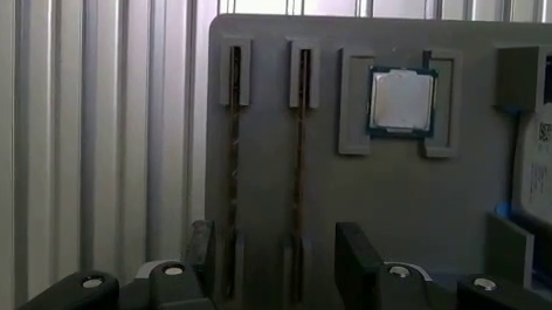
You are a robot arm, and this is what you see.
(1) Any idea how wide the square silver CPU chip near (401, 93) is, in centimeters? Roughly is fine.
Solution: 3 cm.
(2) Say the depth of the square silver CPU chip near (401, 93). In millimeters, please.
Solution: 245 mm.
